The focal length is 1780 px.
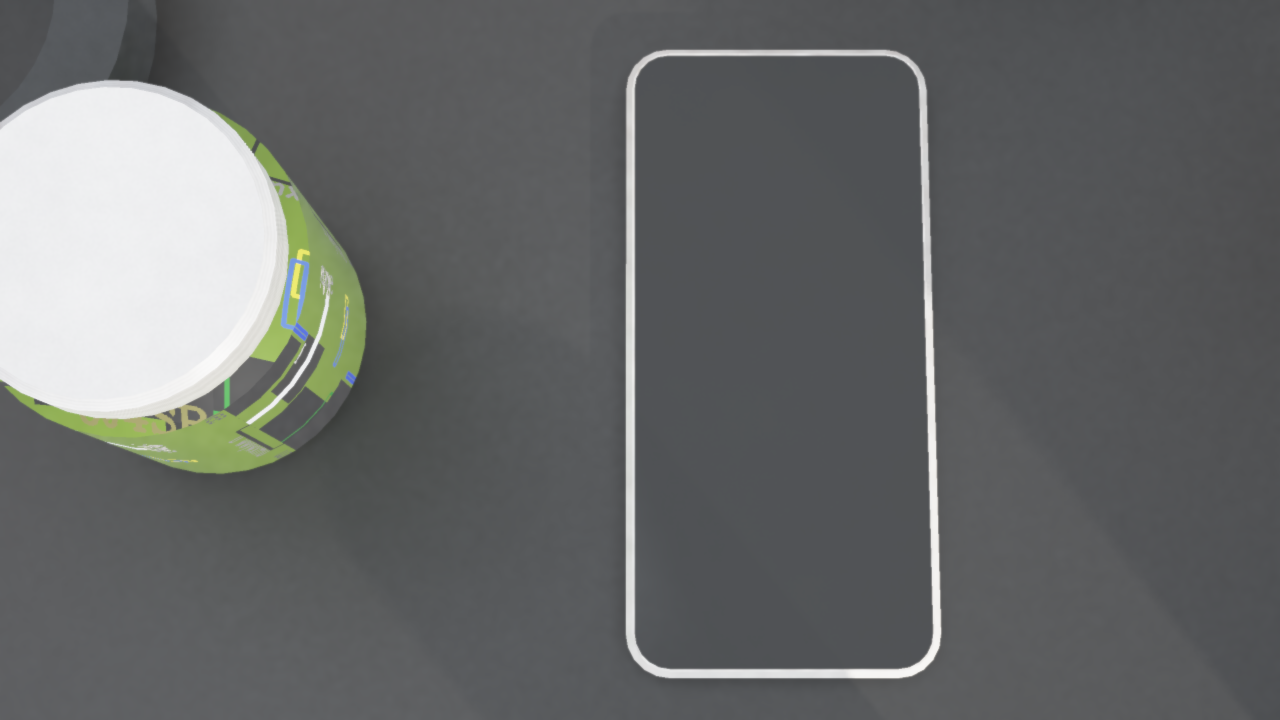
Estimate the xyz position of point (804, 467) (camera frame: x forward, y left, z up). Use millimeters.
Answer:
(417, -39, -25)

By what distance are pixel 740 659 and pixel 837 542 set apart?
3.5cm

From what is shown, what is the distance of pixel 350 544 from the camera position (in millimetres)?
422

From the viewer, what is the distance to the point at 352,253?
1.423 feet

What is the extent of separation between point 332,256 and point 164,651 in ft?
0.352

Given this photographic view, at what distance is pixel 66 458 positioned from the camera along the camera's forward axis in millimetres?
426

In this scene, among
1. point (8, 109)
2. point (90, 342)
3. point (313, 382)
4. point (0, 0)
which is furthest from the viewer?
point (0, 0)

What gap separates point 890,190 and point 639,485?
93mm

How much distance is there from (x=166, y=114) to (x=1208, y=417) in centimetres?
25.1

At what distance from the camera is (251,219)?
1.092ft

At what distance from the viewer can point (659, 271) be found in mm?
424

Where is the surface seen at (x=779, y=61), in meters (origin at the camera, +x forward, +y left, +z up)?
(0.433, -0.034, 0.073)

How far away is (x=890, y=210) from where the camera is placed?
0.427 meters

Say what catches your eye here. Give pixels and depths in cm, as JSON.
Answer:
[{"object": "jar", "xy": [168, 281], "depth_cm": 33.1}]

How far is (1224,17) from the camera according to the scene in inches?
17.44

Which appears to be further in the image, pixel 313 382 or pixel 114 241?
pixel 313 382

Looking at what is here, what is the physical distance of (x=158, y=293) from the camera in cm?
33.1

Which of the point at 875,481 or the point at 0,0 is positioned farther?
the point at 0,0
